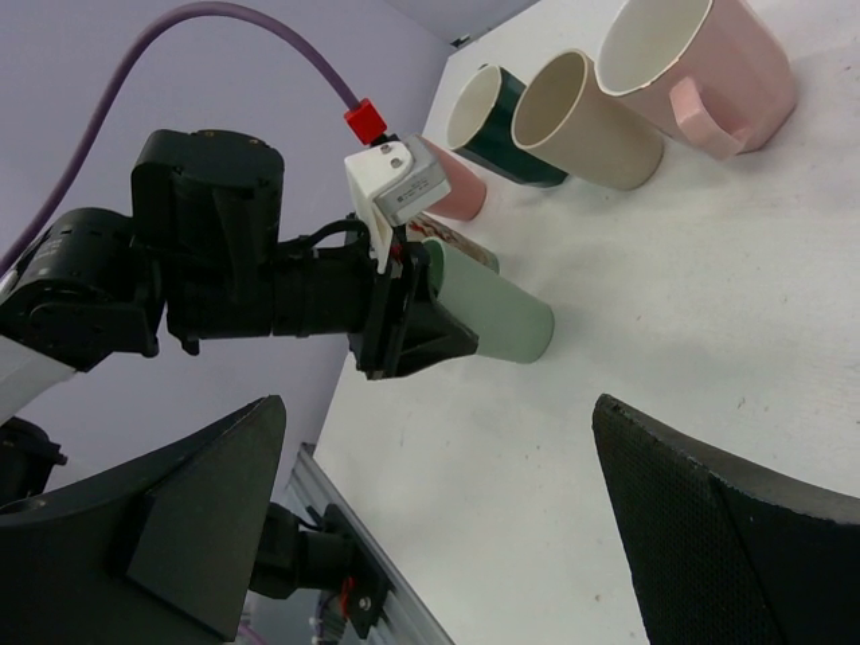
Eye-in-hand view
From the camera's view, which of the two is not the rightmost: the light green cup at (512, 323) or the pink cup at (696, 66)?
The light green cup
Approaching the pink cup at (696, 66) to sweep it over to the light green cup at (512, 323): come at it from the left or right, in camera terms?
Right
If depth keying removed only the more distant of the pink cup at (696, 66) and the light green cup at (512, 323), would the light green cup at (512, 323) disappear from the picture?
Yes
